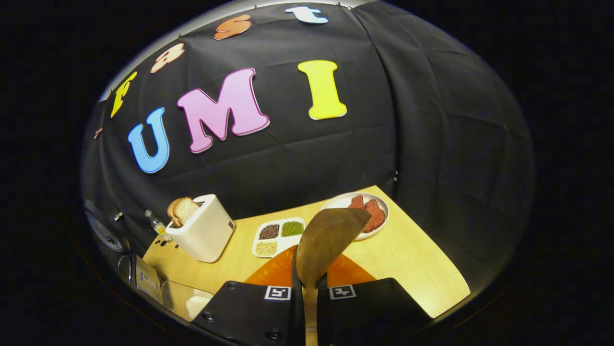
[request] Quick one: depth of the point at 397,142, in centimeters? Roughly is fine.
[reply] I'd say 74 centimeters.
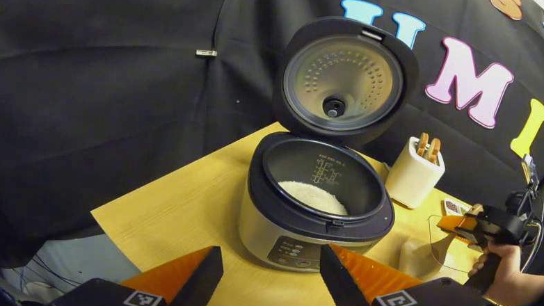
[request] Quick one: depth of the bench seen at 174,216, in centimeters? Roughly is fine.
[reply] I'd say 36 centimeters.
